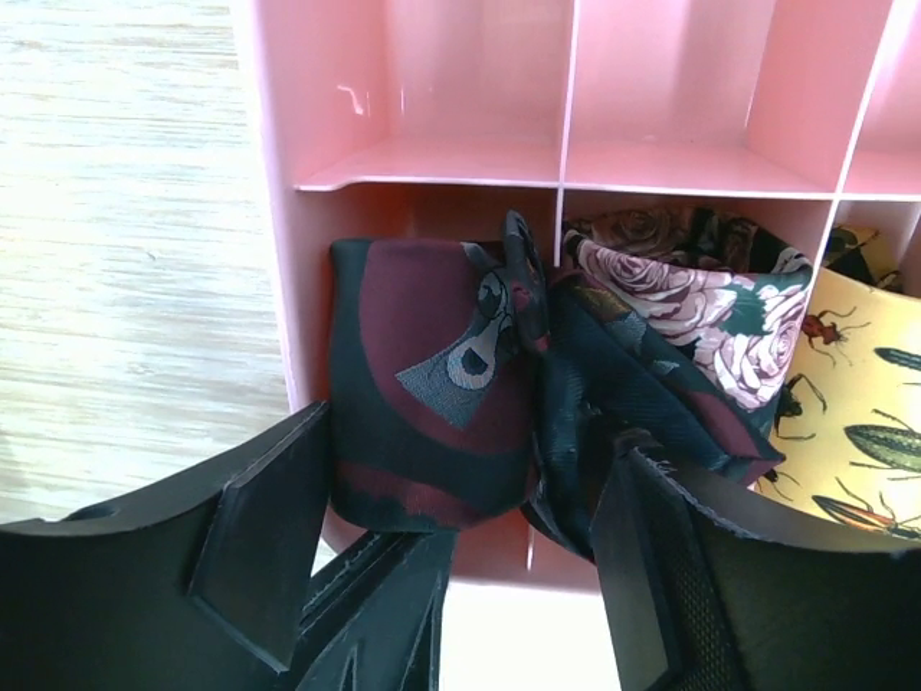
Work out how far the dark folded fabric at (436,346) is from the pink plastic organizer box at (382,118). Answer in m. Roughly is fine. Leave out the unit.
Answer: 0.09
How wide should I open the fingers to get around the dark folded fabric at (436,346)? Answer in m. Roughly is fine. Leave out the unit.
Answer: 0.05
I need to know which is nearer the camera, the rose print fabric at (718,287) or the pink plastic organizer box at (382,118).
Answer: rose print fabric
